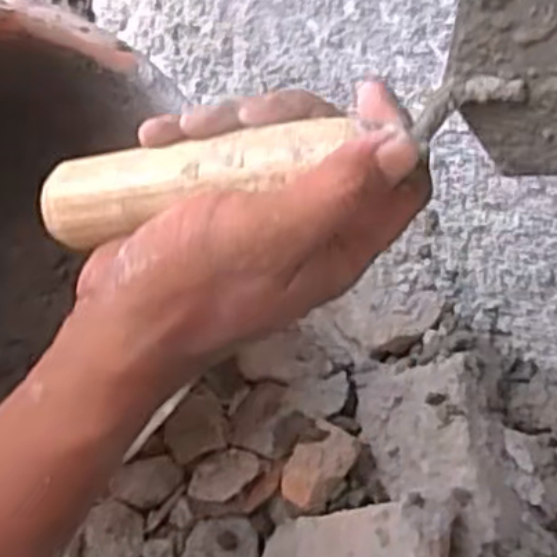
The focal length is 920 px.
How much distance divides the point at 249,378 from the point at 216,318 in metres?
0.279

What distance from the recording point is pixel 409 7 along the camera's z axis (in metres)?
0.447

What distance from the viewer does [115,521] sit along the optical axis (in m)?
0.560

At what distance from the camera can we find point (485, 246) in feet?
1.675

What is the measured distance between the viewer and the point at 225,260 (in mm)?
296

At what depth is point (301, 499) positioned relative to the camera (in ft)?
1.718

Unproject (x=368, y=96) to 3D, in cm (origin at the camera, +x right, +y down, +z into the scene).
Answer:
(3.3, -6.7, 33.1)

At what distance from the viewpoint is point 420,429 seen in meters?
0.515

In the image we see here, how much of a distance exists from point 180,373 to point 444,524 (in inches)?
8.55

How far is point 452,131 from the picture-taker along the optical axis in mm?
479

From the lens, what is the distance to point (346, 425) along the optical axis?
543 mm

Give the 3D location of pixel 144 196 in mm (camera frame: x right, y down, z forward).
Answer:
(-48, -30, 332)

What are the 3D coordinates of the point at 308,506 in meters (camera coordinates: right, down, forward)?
(0.018, 0.121, 0.523)

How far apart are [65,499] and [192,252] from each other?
8.8 centimetres

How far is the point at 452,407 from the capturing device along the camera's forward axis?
1.653 ft

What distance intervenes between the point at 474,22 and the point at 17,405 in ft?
0.661
